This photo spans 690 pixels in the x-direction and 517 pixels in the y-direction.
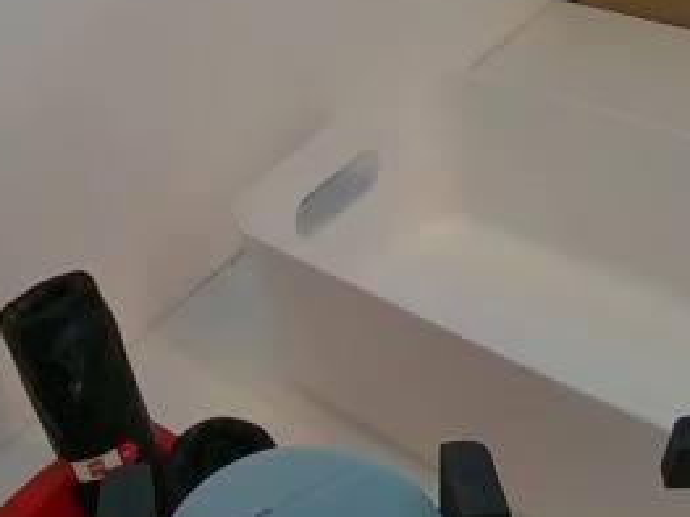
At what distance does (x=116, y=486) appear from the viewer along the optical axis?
0.567 ft

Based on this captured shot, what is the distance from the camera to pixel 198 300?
658 millimetres

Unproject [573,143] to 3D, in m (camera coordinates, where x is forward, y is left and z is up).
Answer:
(0.612, -0.132, 0.068)

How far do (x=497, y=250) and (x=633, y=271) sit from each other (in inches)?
3.36

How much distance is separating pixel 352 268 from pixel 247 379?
101 mm

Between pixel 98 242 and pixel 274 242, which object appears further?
pixel 98 242

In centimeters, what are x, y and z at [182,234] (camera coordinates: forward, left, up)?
(63.4, 10.1, 1.5)

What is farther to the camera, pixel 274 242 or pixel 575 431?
pixel 274 242

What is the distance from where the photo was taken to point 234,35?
1.979ft

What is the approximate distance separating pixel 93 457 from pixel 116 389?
0.030m

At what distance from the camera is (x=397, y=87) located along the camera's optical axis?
2.070 ft

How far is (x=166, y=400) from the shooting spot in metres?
0.602

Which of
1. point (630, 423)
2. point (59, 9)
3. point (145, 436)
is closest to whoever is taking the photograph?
point (630, 423)

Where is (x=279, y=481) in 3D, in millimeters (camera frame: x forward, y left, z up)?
(173, 11, -36)

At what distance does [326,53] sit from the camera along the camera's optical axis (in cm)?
68.4

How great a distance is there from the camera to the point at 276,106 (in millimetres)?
663

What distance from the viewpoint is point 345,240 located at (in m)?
0.640

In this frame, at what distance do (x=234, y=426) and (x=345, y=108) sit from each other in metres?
0.397

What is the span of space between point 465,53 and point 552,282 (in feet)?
0.843

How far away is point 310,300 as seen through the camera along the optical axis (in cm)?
52.4

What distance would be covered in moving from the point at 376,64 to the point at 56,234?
290 millimetres

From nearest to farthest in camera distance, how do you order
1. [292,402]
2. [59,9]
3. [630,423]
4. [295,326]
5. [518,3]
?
[630,423] → [59,9] → [295,326] → [292,402] → [518,3]

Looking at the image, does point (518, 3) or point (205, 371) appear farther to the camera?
point (518, 3)
